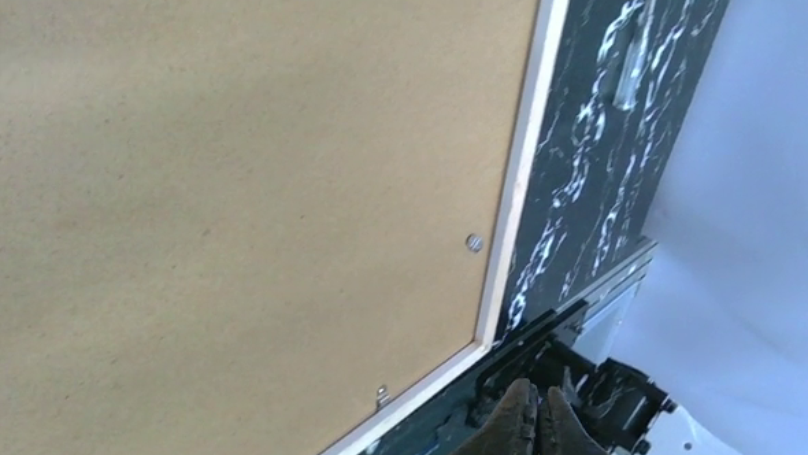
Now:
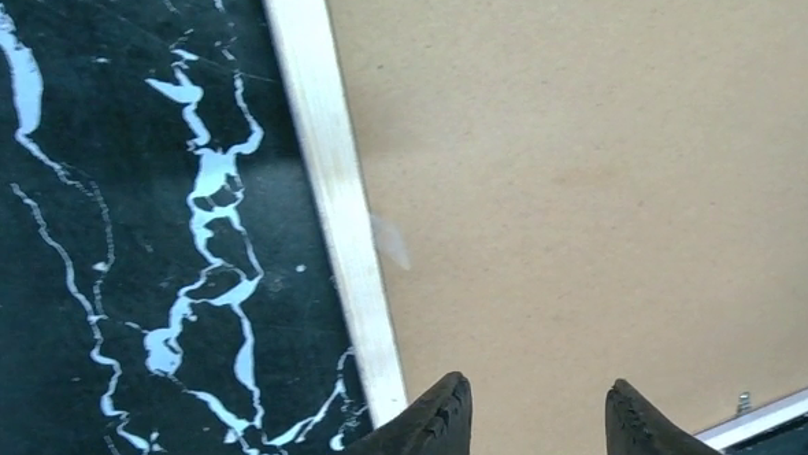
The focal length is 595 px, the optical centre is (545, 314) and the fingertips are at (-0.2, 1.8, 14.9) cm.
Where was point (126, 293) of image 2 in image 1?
out of view
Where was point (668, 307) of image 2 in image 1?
[273, 333]
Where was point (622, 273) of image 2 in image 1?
[201, 313]
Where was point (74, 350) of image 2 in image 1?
out of view
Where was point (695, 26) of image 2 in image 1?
[234, 18]
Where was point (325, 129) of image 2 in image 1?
out of view
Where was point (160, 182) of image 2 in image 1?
out of view
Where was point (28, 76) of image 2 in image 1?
out of view
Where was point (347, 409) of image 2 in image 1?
out of view
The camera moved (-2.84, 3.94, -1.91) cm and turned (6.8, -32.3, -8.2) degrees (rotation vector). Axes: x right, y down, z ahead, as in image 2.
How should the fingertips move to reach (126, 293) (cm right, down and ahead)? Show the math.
Match in image 1: out of view, so can't triangulate
Depth ≈ 20.0 cm
Right of the camera ≈ -14.3 cm
Down from the camera ≈ -0.7 cm
Offset = (right, down, depth) − fingertips = (-14.3, -0.7, 20.0) − (-0.2, 1.8, 14.9) = (-14.1, -2.5, 5.1) cm
Is that point where the fingertips would close? no
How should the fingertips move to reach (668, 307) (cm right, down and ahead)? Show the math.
Match in image 1: (273, 333)
Lens distortion: small
With the camera's turn undone = (273, 333) rotated by (-6.8, 32.3, 8.2) degrees = (619, 388)
Disparity in y = 388 − 307 = 81 px
Pixels from centre = 388 − 314 = 74 px
Depth = (focal length × move down − pixels from centre × move ahead) / disparity = (595 × 3.94 − 74 × (-1.91)) / 81 = (2344.3 − (-141.34)) / 81 = 2485.64 / 81 = 30.7 cm
Right of the camera = (x − centre x) × depth / focal length = (668 − 545) × 30.7 / 595 = 6.3 cm
Down from the camera = (y − centre y) × depth / focal length = (307 − 314) × 30.7 / 595 = -0.4 cm
Offset = (right, down, depth) − fingertips = (6.3, -0.4, 30.7) − (-0.2, 1.8, 14.9) = (6.5, -2.2, 15.8) cm
Is that point where the fingertips would close? no
